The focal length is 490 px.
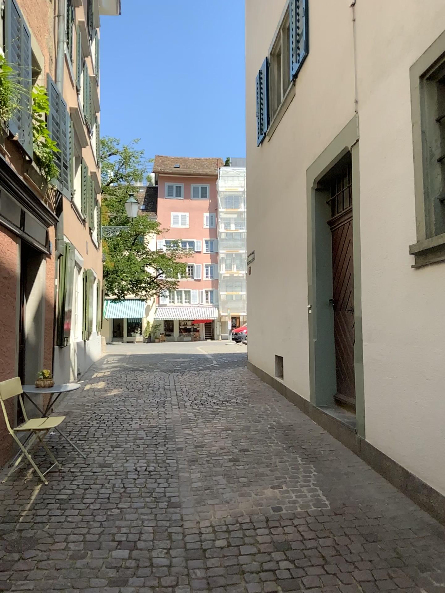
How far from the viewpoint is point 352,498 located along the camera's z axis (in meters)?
3.64

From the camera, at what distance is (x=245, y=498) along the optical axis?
12.1 ft

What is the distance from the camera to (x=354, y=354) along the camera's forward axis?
4.68m

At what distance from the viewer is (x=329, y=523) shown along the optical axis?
127 inches

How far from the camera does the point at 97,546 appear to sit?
295 centimetres

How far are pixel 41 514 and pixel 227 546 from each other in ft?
4.35

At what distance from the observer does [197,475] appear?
4184 mm

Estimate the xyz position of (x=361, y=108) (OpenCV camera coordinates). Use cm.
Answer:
(127, -171, 456)

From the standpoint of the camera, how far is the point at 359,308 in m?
4.59

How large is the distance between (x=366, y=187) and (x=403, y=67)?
1.08 metres

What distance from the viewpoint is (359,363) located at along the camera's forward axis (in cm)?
463

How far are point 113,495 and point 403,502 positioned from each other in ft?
6.99

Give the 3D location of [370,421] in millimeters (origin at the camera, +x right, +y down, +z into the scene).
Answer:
(1322, 1138, 4434)

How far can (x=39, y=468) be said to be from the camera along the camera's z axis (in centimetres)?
430

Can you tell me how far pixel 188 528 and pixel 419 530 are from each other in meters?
1.47

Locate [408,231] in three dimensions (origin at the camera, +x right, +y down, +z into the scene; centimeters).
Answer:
(135, -46, 362)
